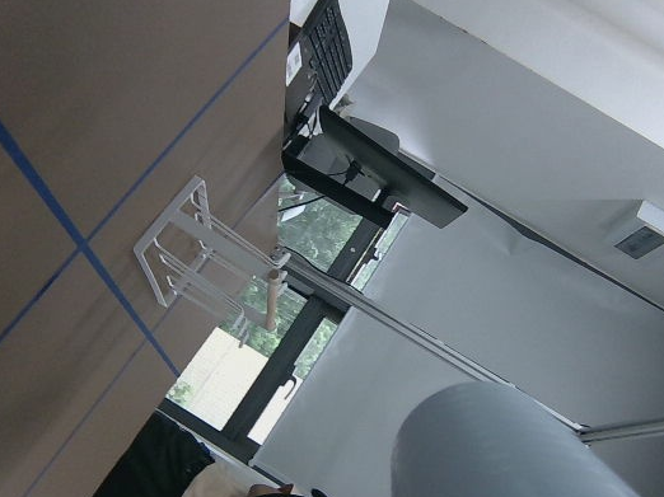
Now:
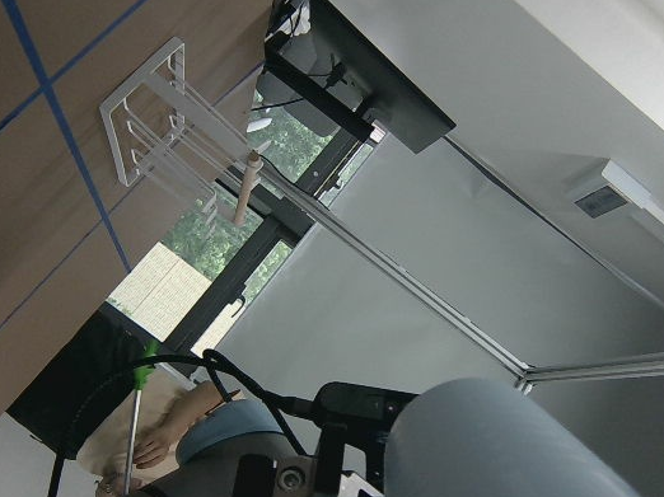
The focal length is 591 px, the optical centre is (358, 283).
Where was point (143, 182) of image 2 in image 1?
[180, 300]
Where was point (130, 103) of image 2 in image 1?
[160, 240]
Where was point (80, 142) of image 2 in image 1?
[119, 281]
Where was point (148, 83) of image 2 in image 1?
[174, 221]
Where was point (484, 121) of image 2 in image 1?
[511, 178]
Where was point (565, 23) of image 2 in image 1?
[576, 78]
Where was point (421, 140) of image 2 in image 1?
[440, 220]
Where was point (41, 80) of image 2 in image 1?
[78, 242]
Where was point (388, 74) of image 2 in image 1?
[398, 169]
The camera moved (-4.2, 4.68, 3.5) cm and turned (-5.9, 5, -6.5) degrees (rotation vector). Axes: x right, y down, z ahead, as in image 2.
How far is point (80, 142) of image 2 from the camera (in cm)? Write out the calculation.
Same point in image 1: (119, 281)
Lens distortion: small
With the camera's turn undone = (119, 281) rotated by (5.9, -5, 6.5) degrees = (60, 187)
Parallax in y = 187 - 142 = 45 px
Pixels from centre = 187 - 283 = -96 px
Depth = (focal length * move down - pixels from centre * move ahead) / parallax = (591 * 4.68 - (-96) * 3.5) / 45 = (2765.88 - (-336)) / 45 = 3101.88 / 45 = 68.9 cm
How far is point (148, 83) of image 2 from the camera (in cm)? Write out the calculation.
Same point in image 1: (174, 221)
Lens distortion: small
With the camera's turn undone = (174, 221) rotated by (5.9, -5, 6.5) degrees = (124, 131)
Parallax in y = 131 - 83 = 48 px
Pixels from centre = 131 - 283 = -152 px
Depth = (focal length * move down - pixels from centre * move ahead) / parallax = (591 * 4.68 - (-152) * 3.5) / 48 = (2765.88 - (-532)) / 48 = 3297.88 / 48 = 68.7 cm
